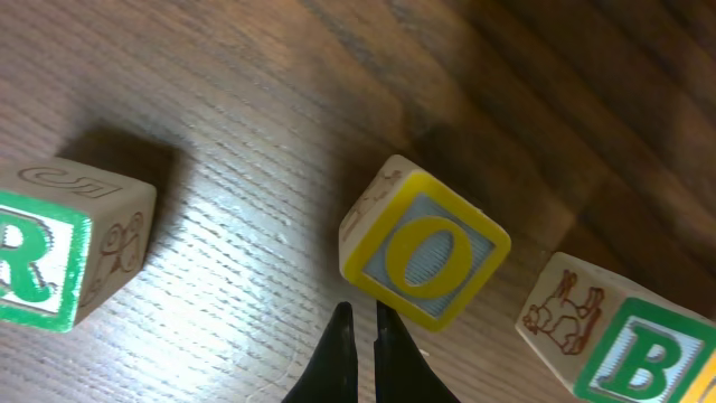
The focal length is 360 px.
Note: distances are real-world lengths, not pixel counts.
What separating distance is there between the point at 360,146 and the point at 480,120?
36 mm

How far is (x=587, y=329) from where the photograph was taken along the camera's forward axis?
9.3cm

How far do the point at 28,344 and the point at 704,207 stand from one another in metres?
0.219

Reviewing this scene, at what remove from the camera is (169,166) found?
10.3 cm

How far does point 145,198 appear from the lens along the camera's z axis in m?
0.099

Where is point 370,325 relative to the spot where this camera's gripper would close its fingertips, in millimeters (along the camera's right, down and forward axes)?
(6, 6, 24)

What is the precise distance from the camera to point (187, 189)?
0.344 ft

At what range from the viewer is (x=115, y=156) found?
0.102 meters

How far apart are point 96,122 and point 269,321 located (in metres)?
0.076

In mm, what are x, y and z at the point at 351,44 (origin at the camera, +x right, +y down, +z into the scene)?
(-1, -42, 99)

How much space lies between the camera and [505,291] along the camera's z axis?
0.389 feet

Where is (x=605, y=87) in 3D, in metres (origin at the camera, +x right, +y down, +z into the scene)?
(0.074, -0.033, 0.105)

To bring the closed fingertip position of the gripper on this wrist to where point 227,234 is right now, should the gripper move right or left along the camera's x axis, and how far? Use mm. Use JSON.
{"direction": "left", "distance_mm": 38}

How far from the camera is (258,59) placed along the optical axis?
0.322ft

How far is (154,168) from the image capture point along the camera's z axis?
10.3cm

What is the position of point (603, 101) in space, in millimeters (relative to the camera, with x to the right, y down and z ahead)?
(73, -29, 106)

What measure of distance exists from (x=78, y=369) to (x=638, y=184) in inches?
7.39

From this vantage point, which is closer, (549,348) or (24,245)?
(24,245)

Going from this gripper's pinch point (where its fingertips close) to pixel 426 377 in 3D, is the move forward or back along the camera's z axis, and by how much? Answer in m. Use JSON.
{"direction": "back", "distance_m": 0.035}

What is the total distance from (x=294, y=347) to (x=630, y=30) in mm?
138

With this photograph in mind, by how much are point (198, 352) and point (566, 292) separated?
11.5 centimetres

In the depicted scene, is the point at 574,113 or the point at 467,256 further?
the point at 574,113

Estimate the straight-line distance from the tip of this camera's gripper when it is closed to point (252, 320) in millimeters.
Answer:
39

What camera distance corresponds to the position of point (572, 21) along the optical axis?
0.330ft
